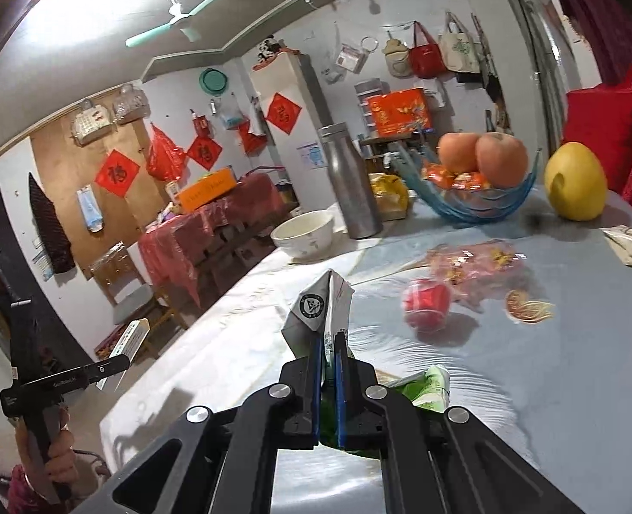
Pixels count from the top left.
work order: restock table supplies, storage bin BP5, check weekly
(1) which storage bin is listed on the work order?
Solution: BP5
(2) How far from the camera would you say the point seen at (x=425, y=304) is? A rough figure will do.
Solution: Its depth is about 214 mm.
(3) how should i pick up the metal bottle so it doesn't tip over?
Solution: grip it firmly around the middle, keep it upright
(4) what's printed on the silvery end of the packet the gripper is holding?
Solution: a dark round logo
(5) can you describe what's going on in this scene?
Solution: a black two-jaw gripper is holding a packet over a covered table in a cluttered room. fruit, dishes and small wrapped things sit on the table, and bags and red decorations hang on the walls behind. at the left, a hand is holding another gripper.
